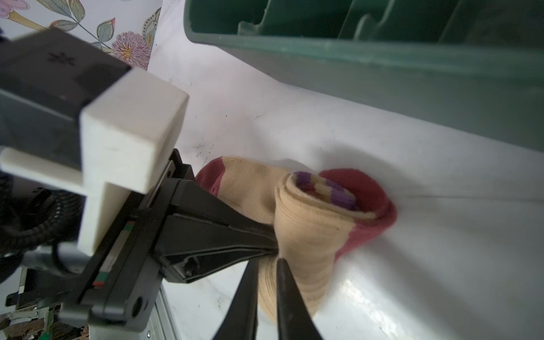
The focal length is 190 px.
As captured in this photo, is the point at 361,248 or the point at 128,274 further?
the point at 361,248

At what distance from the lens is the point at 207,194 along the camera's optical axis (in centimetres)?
12.8

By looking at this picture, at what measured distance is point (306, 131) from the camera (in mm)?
145

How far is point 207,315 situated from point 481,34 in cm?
30.2

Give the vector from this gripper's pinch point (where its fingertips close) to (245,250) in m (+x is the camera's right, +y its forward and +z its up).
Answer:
(-0.012, 0.031, -0.004)

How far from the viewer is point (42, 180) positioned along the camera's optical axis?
0.213 ft

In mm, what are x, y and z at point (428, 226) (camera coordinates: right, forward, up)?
(82, 96, -31)

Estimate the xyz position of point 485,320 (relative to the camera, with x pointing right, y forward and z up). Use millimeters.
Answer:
(94, 82, -64)

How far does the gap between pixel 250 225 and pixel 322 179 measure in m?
0.056

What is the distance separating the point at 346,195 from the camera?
0.110m

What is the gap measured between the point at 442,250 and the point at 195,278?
151 mm

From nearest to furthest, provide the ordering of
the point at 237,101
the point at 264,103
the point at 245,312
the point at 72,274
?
the point at 245,312 → the point at 72,274 → the point at 264,103 → the point at 237,101

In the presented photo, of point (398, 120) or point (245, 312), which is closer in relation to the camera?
point (245, 312)

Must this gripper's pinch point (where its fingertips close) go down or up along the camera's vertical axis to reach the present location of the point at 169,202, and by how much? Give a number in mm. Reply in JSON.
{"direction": "up", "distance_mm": 27}

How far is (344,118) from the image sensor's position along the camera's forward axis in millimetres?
127

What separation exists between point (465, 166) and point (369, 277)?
7.4cm

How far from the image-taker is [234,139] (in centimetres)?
20.7

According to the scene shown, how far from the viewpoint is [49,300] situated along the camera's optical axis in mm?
133

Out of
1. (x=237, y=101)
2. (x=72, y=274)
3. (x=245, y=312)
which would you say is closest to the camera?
(x=245, y=312)

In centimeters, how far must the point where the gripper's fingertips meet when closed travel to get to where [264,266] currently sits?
3.9

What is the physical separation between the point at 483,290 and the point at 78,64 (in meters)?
0.174

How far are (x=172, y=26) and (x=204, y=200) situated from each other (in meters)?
0.416

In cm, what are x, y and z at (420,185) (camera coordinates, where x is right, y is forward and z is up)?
(8.1, 9.9, -1.2)

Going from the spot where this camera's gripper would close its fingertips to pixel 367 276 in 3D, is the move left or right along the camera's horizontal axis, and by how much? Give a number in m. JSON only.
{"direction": "right", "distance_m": 0.062}

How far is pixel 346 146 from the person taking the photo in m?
0.125

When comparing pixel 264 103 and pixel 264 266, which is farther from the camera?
pixel 264 103

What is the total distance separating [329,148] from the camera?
13.2cm
